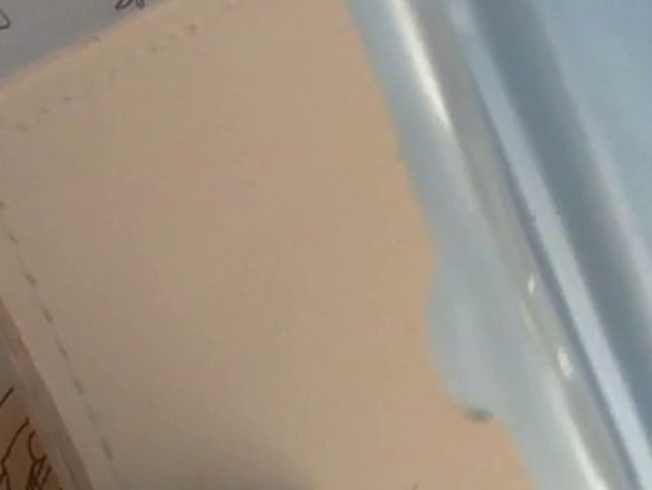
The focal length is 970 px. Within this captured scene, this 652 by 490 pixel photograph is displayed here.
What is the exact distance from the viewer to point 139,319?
92 millimetres

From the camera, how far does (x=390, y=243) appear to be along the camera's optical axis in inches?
4.45

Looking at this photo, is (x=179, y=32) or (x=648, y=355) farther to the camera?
(x=648, y=355)

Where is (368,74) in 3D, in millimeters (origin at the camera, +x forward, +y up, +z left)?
(112, 20, -5)

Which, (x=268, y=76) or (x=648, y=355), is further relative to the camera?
(x=648, y=355)

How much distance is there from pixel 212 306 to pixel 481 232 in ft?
0.131

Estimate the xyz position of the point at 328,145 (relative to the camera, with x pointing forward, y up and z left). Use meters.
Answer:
(0.108, 0.011, 0.000)

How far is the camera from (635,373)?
134mm

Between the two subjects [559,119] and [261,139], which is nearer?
[261,139]

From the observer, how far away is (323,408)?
105 millimetres

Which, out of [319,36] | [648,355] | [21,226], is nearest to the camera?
[21,226]

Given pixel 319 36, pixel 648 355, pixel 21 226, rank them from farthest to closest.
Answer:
pixel 648 355, pixel 319 36, pixel 21 226

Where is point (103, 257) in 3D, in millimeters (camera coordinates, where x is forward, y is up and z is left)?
(91, -1, 21)

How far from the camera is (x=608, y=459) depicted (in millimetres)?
136

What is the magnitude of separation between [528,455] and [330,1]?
0.062 metres

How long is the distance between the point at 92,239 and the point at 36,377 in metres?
0.014

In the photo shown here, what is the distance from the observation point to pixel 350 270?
4.29 inches

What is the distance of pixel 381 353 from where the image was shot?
111 millimetres

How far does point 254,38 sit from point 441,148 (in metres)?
0.029

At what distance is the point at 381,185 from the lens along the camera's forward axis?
0.369ft

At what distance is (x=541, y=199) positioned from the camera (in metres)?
0.126

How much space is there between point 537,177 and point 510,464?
0.119 feet
